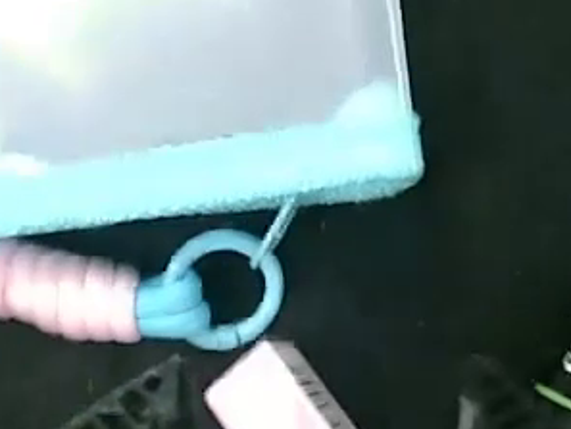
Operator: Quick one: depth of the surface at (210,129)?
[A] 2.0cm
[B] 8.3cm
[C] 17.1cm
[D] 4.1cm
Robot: [C] 17.1cm
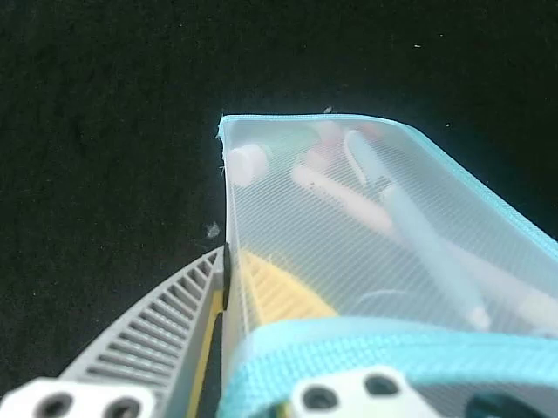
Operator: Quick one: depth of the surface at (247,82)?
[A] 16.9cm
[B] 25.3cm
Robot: [B] 25.3cm
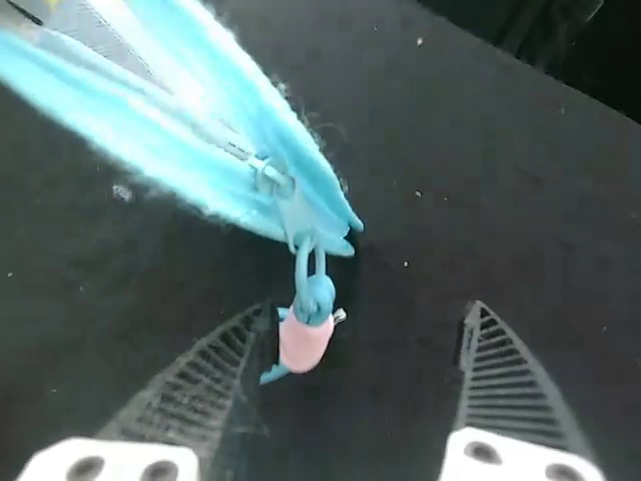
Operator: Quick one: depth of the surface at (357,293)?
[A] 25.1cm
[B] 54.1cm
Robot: [A] 25.1cm
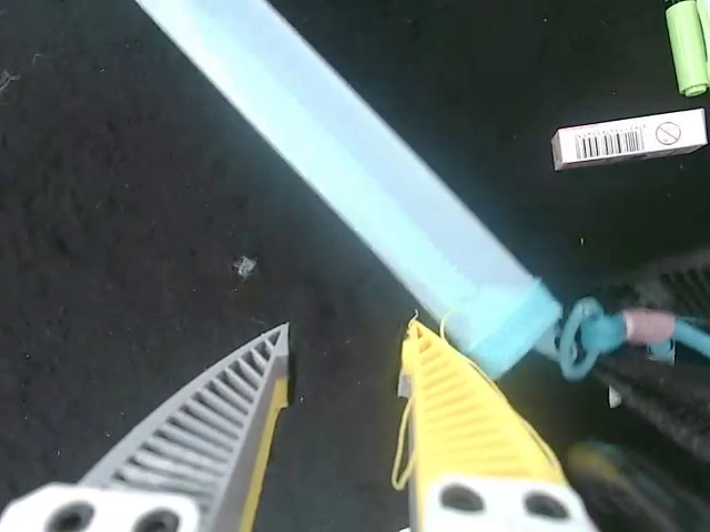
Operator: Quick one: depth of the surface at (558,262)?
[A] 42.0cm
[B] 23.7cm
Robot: [B] 23.7cm
